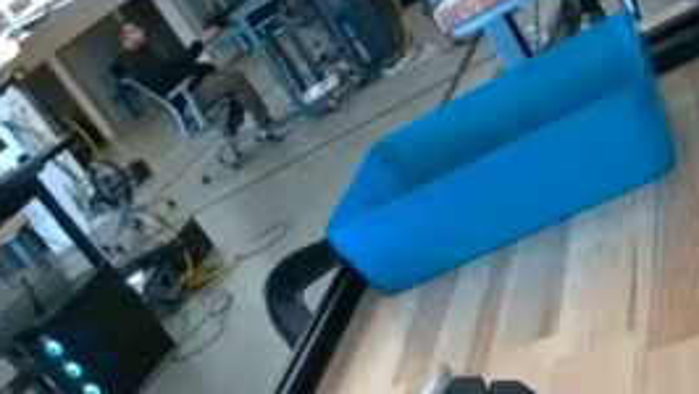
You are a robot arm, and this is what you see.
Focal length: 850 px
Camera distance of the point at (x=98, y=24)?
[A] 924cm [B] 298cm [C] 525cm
[C]
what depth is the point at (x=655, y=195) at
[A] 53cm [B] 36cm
[A]
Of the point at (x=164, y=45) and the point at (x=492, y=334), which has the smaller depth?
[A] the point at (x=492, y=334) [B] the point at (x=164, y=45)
[A]
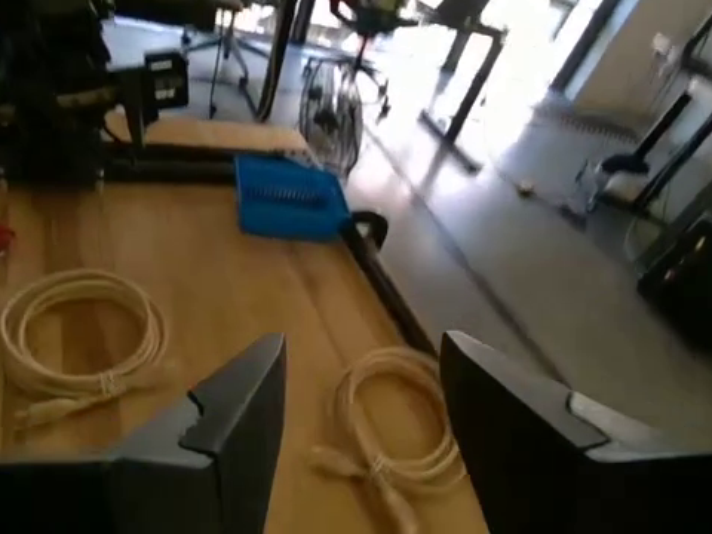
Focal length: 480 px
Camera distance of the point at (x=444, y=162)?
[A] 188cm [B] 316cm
[B]
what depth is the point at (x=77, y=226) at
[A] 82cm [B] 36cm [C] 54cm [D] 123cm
[C]
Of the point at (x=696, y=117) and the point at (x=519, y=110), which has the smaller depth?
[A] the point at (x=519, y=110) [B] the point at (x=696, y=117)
[B]
